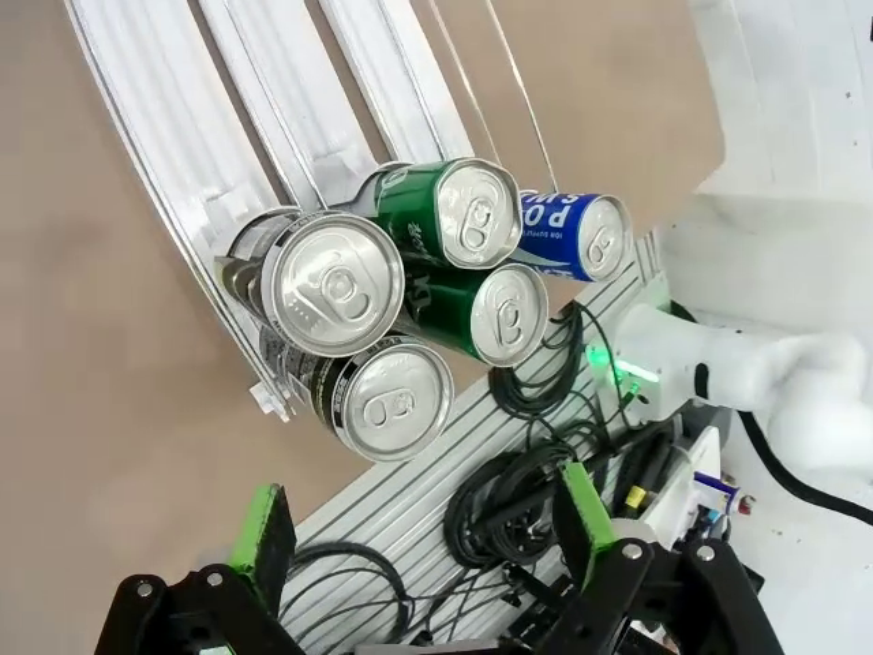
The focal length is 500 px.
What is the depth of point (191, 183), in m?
0.257
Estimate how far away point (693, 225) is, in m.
1.810
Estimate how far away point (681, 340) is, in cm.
66.9
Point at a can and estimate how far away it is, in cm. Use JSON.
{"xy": [577, 238], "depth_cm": 25.3}
